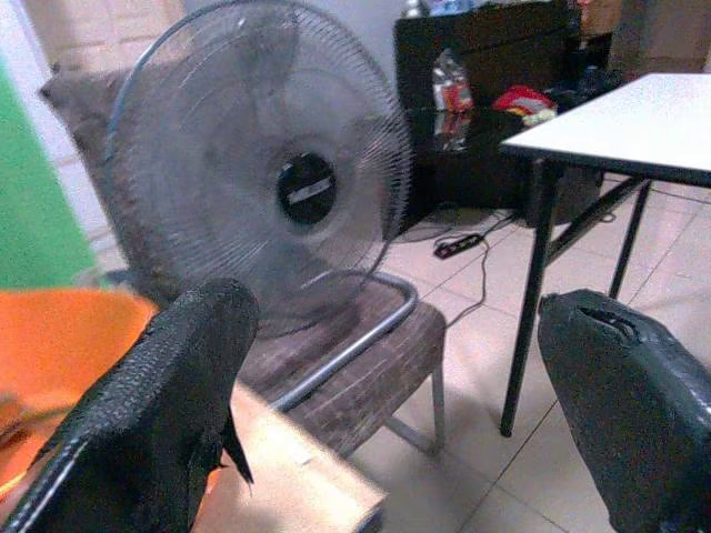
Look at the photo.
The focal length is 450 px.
Question: Looking at this photo, what's the depth of the spot at column 591, row 351?
Answer: About 8.1 cm.

Question: Which is nearer to us in this shot, the spot at column 546, row 337 or the spot at column 657, row 451?
Answer: The spot at column 657, row 451.

Question: So how far away from us is the spot at column 272, row 147 in this picture?
Answer: About 53.2 cm.

Question: I want to know how far the spot at column 657, row 451 is from the spot at column 272, row 147.
Answer: About 51.8 cm.

Question: Give me the range from the camera to the spot at column 180, row 119.
Answer: About 48.1 cm.

